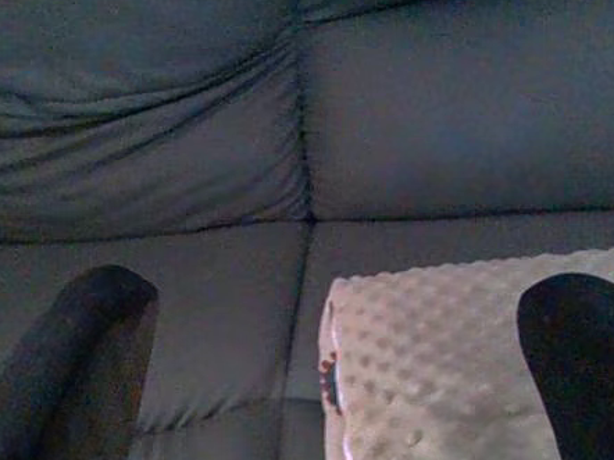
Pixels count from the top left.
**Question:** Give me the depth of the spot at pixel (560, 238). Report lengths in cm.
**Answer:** 60.7 cm.

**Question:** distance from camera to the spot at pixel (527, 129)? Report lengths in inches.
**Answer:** 25.0 in.

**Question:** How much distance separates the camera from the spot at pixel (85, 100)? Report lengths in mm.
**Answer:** 669 mm.

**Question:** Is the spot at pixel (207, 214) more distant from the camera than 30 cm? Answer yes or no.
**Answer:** Yes.

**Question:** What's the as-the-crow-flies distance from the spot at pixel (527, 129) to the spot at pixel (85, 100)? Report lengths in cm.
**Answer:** 50.7 cm.

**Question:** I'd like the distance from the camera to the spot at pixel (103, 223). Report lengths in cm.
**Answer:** 71.5 cm.

